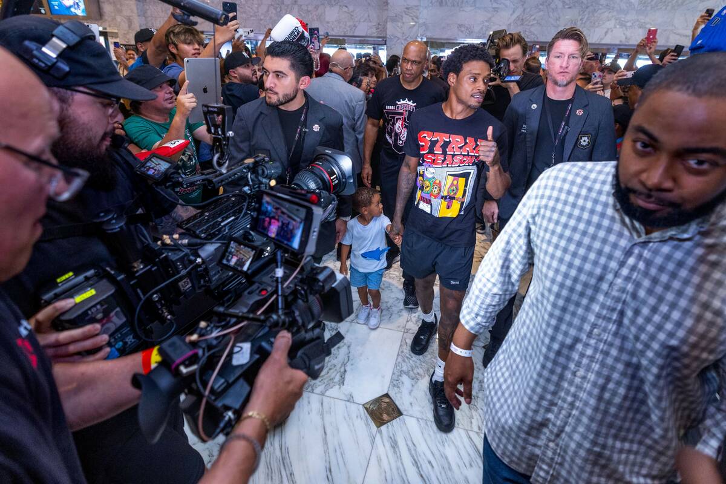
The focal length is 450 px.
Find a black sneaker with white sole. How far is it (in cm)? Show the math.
Pixel: (440, 406)
Opposite edges: (432, 373), (448, 431)
Span in the image = √((448 − 432)² + (431 − 373)²) = 60 px
Physical span ≈ 24.0 cm
Distance from the camera = focal length × physical span ÷ span in the image = 450 × 24.0 ÷ 60 = 180.0 cm
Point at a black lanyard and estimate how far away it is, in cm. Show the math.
Pixel: (296, 139)
Opposite edges: (286, 182), (306, 102)
Span in the image = √((306 − 286)² + (182 − 102)²) = 82 px
Physical span ≈ 35.9 cm
Distance from the camera = focal length × physical span ÷ span in the image = 450 × 35.9 ÷ 82 = 197.0 cm
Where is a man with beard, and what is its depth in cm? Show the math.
Pixel: (447, 200)
Opposite edges: (435, 424), (464, 46)
Span in the image = √((464 − 435)² + (424 − 46)²) = 379 px
Physical span ≈ 158.9 cm
Distance from the camera = focal length × physical span ÷ span in the image = 450 × 158.9 ÷ 379 = 188.7 cm
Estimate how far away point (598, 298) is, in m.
0.969
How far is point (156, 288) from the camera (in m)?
1.139
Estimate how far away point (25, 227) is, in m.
0.774
